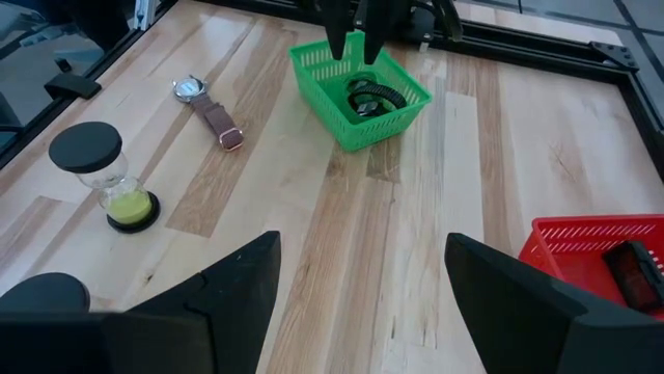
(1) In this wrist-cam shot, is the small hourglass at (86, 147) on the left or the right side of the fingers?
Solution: left
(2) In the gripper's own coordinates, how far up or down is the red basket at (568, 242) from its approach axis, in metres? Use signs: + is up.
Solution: -0.106
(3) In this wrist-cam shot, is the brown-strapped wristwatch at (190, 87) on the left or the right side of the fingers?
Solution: left
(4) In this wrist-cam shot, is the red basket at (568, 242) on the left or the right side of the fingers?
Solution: right
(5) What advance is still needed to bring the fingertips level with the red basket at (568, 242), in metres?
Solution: 0.187
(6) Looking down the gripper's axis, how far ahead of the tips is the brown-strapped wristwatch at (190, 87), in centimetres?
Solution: 34.7
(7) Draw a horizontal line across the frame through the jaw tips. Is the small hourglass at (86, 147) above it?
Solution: yes
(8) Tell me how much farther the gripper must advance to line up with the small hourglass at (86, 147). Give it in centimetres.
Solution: 14.4
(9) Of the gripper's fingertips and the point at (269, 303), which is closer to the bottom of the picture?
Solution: the point at (269, 303)
